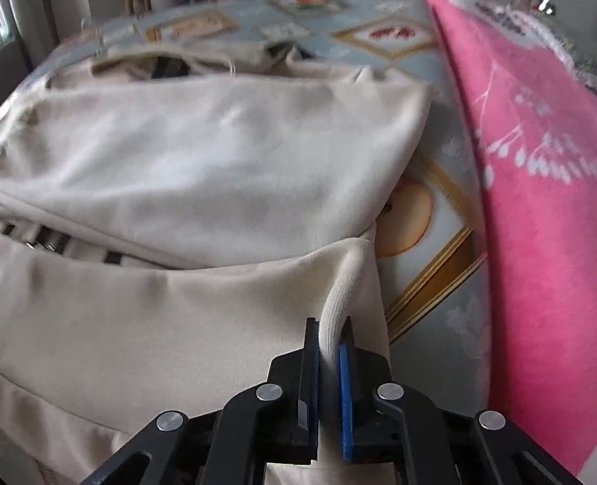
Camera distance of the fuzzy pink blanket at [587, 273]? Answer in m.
0.158 m
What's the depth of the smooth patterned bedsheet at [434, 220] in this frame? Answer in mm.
190 mm
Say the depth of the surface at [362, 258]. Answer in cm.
14.4 cm
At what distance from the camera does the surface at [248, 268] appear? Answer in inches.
6.2 in
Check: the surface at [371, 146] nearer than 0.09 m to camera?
no
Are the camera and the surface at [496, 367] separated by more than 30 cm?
no
